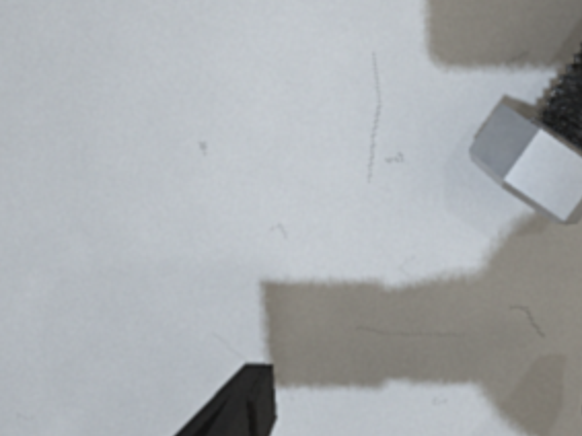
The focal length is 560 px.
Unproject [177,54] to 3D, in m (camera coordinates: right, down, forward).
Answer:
(-0.023, -0.037, 0.135)

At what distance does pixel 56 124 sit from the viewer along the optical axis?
0.15m

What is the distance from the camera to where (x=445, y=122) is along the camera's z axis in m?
0.12

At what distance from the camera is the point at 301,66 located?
0.13m

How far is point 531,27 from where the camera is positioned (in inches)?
4.46

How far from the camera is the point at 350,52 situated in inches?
4.91

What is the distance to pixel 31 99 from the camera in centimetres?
14.6

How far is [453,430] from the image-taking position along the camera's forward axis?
0.14 metres

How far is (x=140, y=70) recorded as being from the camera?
0.14 meters

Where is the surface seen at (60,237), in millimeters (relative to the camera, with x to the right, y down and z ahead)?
(-53, 4, 154)

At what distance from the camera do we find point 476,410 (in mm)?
140
